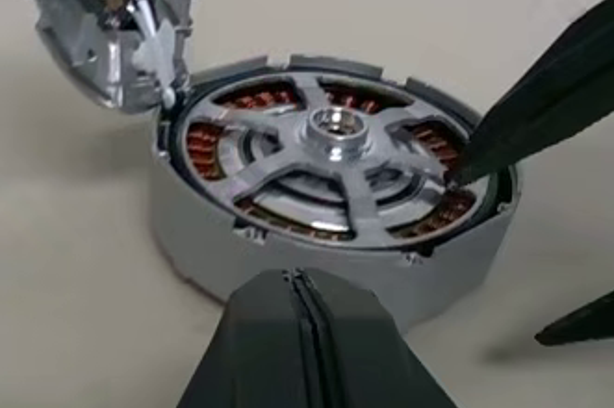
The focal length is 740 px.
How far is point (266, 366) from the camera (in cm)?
7.1
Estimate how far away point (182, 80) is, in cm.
19.4
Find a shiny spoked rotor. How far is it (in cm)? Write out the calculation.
Location: (318, 156)
Edge pixels: (176, 131), (490, 186)
Span in pixels = √((490 - 176)² + (186 - 131)²) = 319 px
True span ≈ 7.9 cm
Distance = focal length × true span / span in pixels = 740 × 7.9 / 319 = 18.3 cm
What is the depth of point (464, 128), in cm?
20.1
